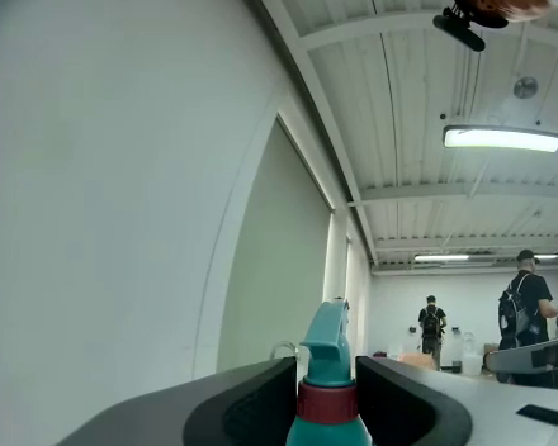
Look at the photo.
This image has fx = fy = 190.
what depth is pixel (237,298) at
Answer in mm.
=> 942 mm
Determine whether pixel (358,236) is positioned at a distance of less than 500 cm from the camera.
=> yes
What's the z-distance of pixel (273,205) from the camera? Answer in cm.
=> 136.4 cm
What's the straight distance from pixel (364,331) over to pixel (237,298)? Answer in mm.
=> 3692 mm
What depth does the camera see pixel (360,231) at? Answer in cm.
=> 344.0 cm
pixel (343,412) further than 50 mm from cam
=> yes
